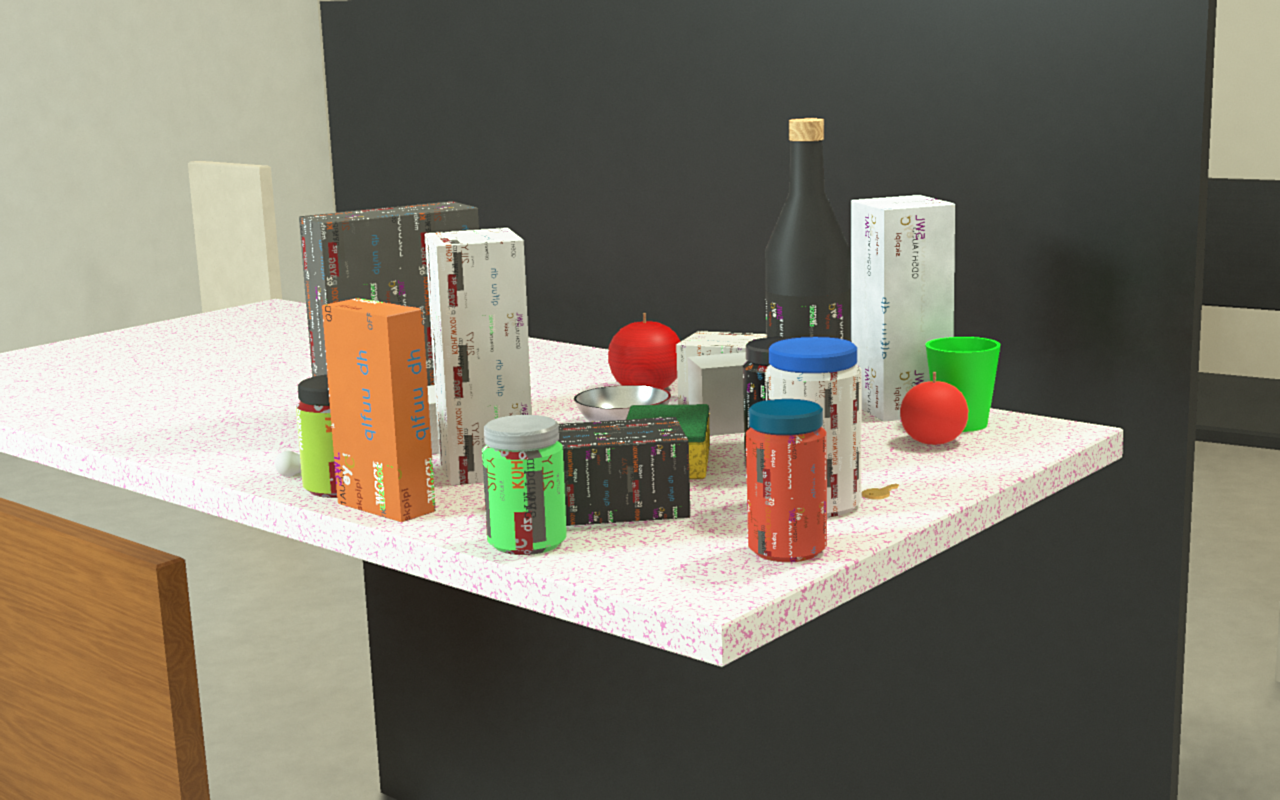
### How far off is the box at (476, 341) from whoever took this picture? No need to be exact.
5 feet.

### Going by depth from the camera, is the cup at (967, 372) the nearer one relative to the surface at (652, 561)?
No.

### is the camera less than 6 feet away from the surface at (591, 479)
Yes.

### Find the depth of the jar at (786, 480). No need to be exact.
4 feet.

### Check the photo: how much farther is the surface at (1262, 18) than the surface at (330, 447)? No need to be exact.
9 feet.

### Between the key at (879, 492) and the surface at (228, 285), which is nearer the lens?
The key at (879, 492).

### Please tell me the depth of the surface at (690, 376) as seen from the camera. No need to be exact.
5 feet.

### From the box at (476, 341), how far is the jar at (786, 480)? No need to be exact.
1 foot.

